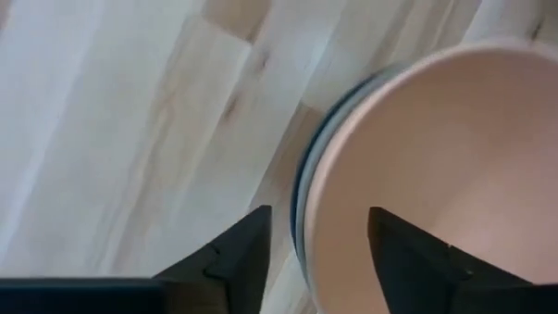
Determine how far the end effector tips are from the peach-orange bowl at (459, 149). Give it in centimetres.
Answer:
Approximately 11.4 cm.
